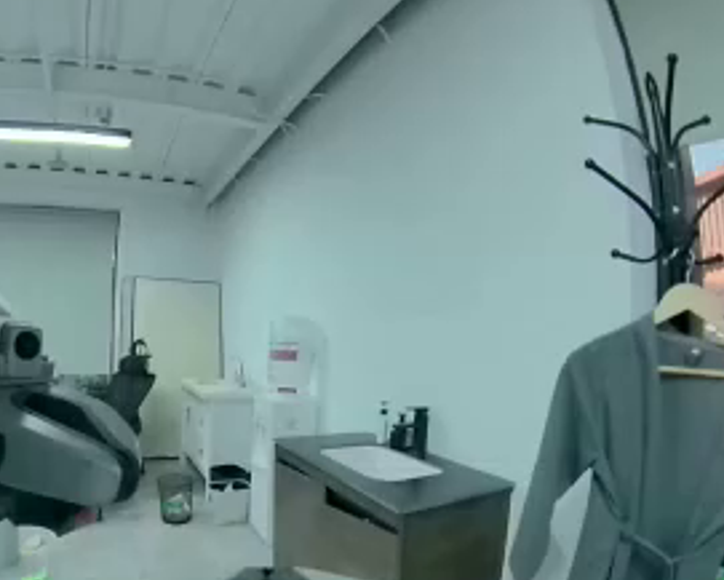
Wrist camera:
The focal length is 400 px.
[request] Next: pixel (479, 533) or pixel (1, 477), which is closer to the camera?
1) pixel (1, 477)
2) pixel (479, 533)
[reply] 1) pixel (1, 477)
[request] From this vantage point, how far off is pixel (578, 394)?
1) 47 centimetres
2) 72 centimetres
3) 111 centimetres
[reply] 2) 72 centimetres
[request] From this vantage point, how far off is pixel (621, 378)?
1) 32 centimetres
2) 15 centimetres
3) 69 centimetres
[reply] 3) 69 centimetres
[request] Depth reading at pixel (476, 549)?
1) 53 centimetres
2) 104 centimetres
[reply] 2) 104 centimetres
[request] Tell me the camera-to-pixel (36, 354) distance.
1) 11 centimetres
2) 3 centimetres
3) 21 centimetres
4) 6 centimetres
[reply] 3) 21 centimetres
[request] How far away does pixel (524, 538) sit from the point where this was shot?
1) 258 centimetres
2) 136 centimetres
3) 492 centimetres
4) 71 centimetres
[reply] 4) 71 centimetres
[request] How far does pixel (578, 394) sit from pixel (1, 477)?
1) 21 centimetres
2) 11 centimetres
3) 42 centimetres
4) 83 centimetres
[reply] 4) 83 centimetres
